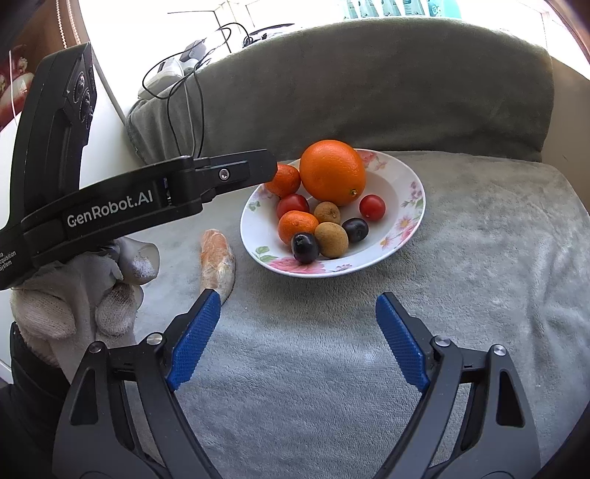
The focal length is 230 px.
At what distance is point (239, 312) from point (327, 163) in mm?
155

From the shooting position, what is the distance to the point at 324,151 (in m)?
0.202

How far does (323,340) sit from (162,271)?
0.739 feet

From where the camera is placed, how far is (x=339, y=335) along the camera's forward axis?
14.9cm

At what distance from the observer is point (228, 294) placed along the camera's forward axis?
0.668 ft

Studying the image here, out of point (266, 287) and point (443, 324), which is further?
point (266, 287)

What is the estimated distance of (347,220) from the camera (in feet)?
0.653

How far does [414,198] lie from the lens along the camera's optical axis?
18.1 centimetres

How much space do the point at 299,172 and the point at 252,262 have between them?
10.3 centimetres

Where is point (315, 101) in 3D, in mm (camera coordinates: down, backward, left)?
(-184, -283, -28)

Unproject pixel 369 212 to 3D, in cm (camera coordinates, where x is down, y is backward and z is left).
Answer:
(-1.8, -19.9, -6.6)

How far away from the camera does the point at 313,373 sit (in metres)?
0.132

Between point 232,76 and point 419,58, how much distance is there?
0.265 metres

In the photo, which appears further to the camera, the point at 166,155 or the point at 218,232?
the point at 166,155

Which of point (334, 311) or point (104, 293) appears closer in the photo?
point (104, 293)

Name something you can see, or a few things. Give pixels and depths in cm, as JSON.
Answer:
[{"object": "segment", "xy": [218, 258], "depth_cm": 20.6}, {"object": "plate", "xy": [406, 184], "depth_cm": 19.8}]

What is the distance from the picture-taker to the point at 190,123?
1.163 feet

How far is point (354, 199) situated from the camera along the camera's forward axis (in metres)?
0.215
